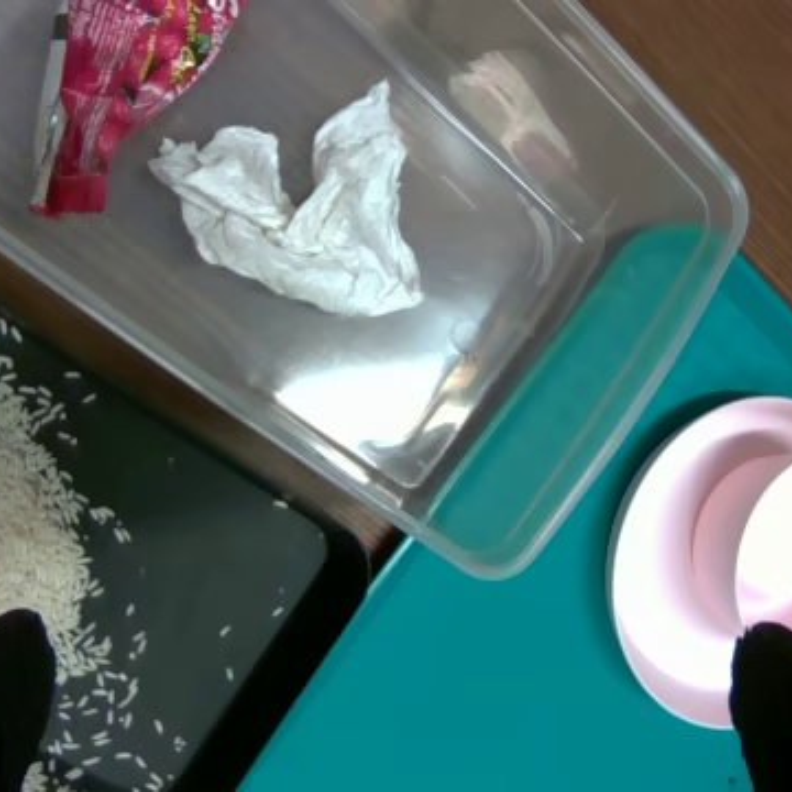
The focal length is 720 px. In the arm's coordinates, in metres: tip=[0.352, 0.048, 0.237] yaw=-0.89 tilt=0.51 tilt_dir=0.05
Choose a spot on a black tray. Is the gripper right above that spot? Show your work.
Black tray: at (229, 559)
Spot straight below the gripper: (227, 442)
Gap right in the image ≈ 0.001 m
Gap up in the image ≈ -0.055 m
Image right, in the arm's axes = (cos(yaw), sin(yaw)) = (cos(-0.89), sin(-0.89)) = (0.629, -0.777)
Image up, in the arm's axes = (-sin(yaw), cos(yaw)) = (0.777, 0.629)
Move = gap right * image right + gap up * image up = 0.001 * (0.629, -0.777) + (-0.055) * (0.777, 0.629) = (-0.042, -0.035) m
Target = tip + move = (0.352, 0.048) + (-0.042, -0.035) = (0.310, 0.013) m
Distance to move = sqrt((-0.042)^2 + (-0.035)^2) = 0.055 m
Lined up (within 0.02 m)? 0.055 >= 0.02, so no
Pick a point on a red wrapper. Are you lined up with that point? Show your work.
Red wrapper: at (137, 47)
Spot straight below the gripper: (227, 442)
Gap right in the image ≈ -0.037 m
Gap up in the image ≈ 0.159 m
Image right, in the arm's axes = (cos(yaw), sin(yaw)) = (cos(-0.89), sin(-0.89)) = (0.629, -0.777)
Image up, in the arm's axes = (-sin(yaw), cos(yaw)) = (0.777, 0.629)
Move = gap right * image right + gap up * image up = -0.037 * (0.629, -0.777) + 0.159 * (0.777, 0.629) = (0.100, 0.129) m
Target = tip + move = (0.352, 0.048) + (0.100, 0.129) = (0.452, 0.177) m
Distance to move = sqrt(0.100^2 + 0.129^2) = 0.163 m
Lined up (within 0.02 m)? 0.163 >= 0.02, so no
